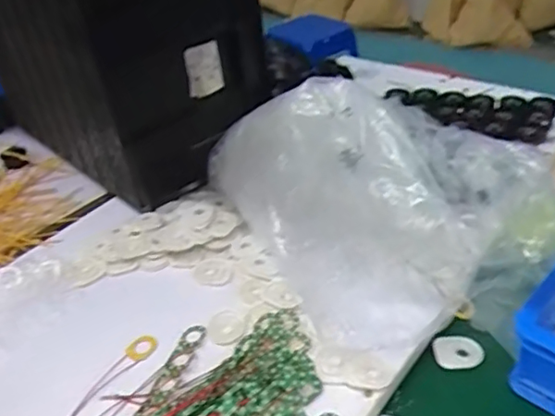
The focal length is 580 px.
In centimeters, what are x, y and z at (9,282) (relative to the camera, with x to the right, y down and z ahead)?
(-38.8, 10.8, 84.7)

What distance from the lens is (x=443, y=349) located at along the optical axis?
735mm

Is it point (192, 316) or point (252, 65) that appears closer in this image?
point (192, 316)

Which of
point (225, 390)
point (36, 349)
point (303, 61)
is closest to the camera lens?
point (225, 390)

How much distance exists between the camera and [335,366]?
2.261 feet

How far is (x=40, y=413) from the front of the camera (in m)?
0.690

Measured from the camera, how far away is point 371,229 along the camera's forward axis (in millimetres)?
778

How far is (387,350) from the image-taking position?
2.245 ft

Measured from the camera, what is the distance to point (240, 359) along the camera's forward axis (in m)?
0.697

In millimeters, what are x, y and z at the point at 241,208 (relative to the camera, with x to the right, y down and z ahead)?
(-56, 1, 913)

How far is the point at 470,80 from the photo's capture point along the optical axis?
132.1 cm

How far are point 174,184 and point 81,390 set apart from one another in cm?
40.6

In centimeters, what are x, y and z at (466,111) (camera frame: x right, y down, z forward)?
(36.1, -18.4, 109.5)

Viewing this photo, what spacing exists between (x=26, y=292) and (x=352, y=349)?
18.68 inches

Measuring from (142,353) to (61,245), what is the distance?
0.306 m

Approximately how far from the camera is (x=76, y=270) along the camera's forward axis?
2.875 feet

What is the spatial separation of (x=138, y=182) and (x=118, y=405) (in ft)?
1.365

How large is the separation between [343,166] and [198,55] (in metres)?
0.294

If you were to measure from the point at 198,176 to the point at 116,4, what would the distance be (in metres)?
0.356

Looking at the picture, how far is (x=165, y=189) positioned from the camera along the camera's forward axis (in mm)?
1008

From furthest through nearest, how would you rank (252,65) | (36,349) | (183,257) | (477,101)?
(477,101)
(252,65)
(183,257)
(36,349)

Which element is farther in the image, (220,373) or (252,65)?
(252,65)

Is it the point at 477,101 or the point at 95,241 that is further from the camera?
the point at 477,101
